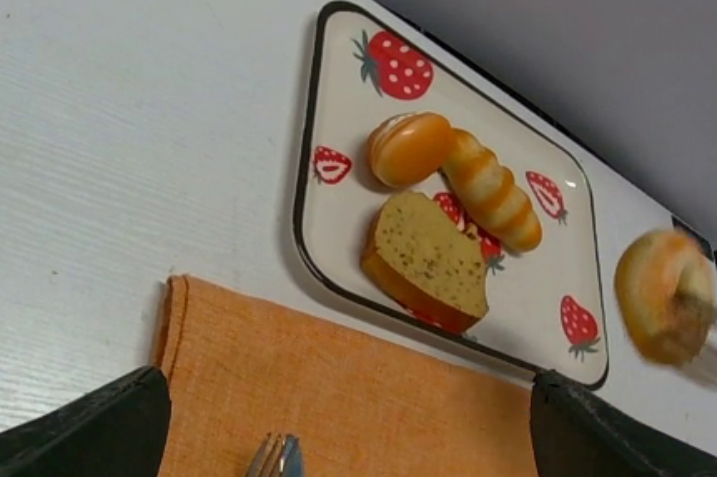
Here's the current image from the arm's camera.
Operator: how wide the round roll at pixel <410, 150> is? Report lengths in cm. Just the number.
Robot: 6.9
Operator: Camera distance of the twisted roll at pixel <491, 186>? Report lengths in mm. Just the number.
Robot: 544
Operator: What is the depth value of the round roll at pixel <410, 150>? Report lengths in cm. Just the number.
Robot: 48.1
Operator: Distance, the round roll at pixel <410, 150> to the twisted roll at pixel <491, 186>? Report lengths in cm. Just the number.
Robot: 9.6
